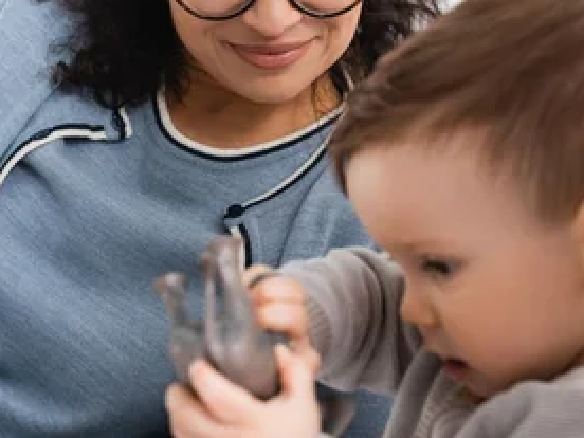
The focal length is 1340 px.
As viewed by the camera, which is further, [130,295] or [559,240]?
[130,295]

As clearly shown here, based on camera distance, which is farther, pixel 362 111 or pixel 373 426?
pixel 373 426

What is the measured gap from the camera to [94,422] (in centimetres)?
127

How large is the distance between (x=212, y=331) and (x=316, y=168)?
0.63 meters

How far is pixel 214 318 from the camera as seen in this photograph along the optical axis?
2.16 ft

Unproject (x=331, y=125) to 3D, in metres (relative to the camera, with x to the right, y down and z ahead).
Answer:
(0.04, -0.09, 1.29)

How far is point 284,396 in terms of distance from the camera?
67 centimetres

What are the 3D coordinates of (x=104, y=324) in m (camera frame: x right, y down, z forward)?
(-0.17, 0.10, 1.26)

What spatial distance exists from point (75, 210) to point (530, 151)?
27.0 inches

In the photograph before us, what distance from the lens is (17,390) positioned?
1296 millimetres

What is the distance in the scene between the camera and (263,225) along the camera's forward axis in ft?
4.13

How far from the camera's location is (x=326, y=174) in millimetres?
1278

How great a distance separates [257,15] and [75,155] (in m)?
0.26

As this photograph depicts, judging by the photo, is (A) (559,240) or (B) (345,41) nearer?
(A) (559,240)

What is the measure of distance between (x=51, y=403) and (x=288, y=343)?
1.98ft

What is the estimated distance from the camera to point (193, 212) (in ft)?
4.17

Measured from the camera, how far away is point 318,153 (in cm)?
127

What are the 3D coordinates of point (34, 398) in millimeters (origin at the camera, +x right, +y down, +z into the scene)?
(-244, 171, 1292)

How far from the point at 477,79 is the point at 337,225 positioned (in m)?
0.59

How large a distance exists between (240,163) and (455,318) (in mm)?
578

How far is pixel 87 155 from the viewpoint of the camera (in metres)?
1.29
